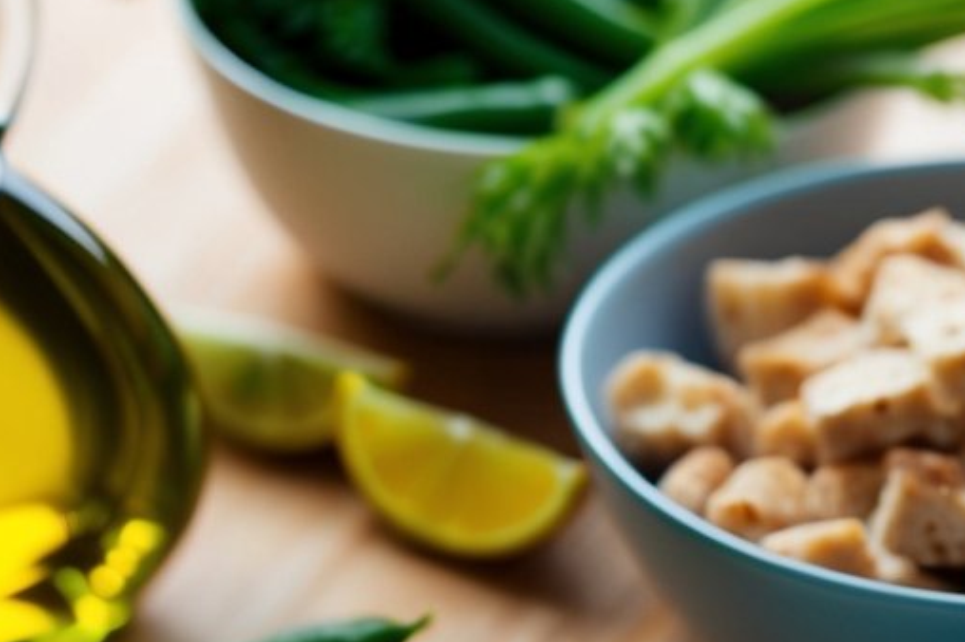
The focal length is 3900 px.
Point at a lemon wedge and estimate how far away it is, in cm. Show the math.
Position in the image: (451, 472)
Edges: (337, 424), (563, 521)
Size in pixels = sqrt((563 - 337)^2 + (521 - 424)^2) = 246 px
True size: about 6.5 cm
Depth = focal length * true size / size in pixels = 3900 * 6.5 / 246 = 103.0 cm
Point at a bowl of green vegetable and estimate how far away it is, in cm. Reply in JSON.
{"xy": [574, 12], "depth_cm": 108.4}
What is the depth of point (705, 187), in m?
1.047
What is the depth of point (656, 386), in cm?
96.2
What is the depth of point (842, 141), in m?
1.068
